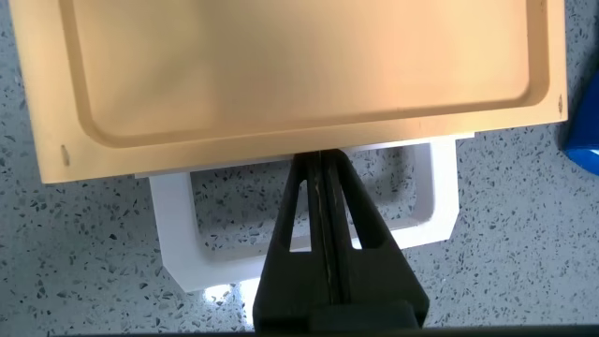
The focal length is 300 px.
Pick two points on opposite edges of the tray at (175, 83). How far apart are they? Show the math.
Real size ≈ 19.1 cm
Opposite edges: (26, 91), (565, 91)
Apparent size = 565 - 26 = 539 px
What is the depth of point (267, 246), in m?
0.142
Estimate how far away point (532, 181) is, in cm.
22.1
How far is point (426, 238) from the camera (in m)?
0.154
